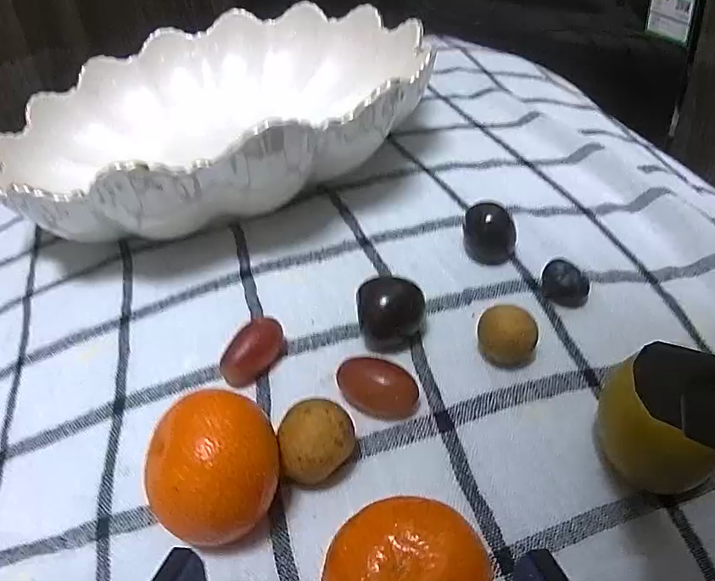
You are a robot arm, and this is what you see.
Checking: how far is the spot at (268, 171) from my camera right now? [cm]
22.3
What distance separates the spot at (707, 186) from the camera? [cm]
28.6
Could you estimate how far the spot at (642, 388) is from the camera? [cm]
11.1
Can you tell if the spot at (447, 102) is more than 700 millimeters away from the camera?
No.
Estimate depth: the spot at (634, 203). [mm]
259
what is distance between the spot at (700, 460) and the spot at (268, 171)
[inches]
7.8
